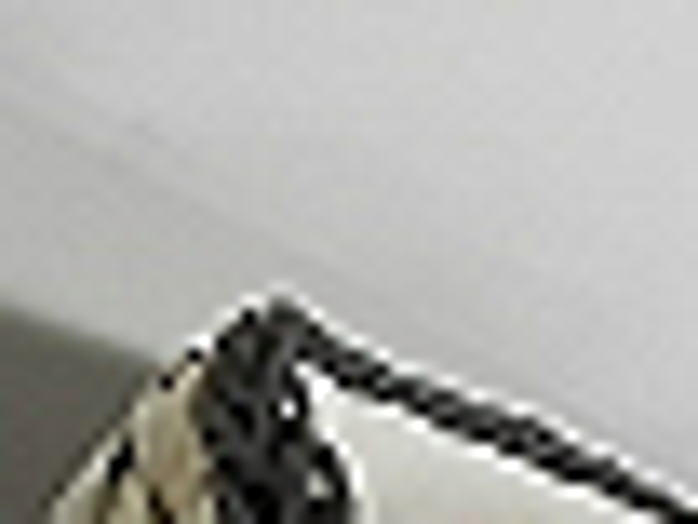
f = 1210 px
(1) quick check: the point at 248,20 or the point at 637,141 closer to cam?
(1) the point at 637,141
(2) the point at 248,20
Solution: 2
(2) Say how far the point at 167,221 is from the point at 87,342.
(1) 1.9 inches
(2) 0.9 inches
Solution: 1
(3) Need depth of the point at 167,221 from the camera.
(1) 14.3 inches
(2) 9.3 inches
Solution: 1
